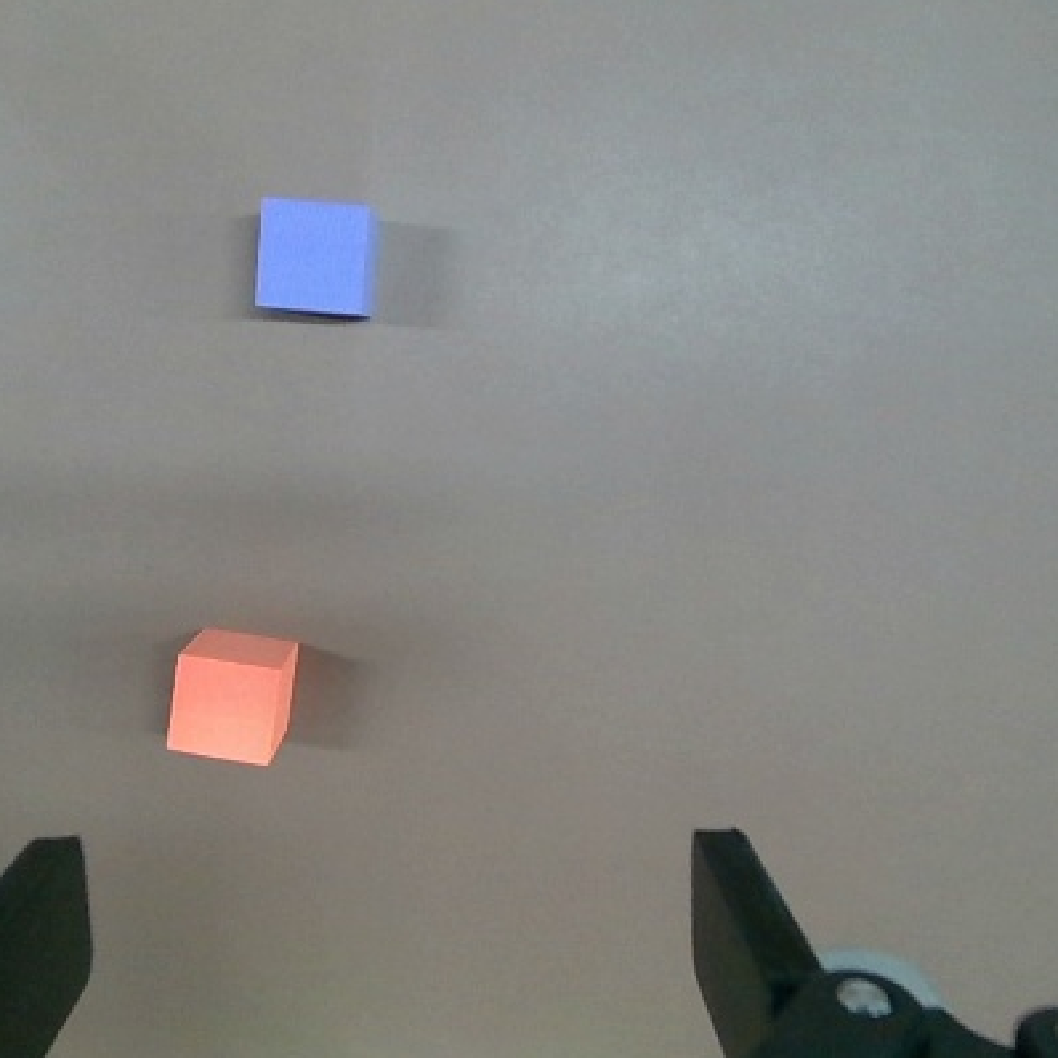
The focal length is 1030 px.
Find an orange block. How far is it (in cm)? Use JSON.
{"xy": [229, 711], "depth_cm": 60.9}
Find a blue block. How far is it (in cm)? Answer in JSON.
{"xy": [312, 245], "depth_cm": 57.3}
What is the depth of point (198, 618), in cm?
66.3
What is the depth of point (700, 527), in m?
0.65
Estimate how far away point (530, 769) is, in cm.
67.1
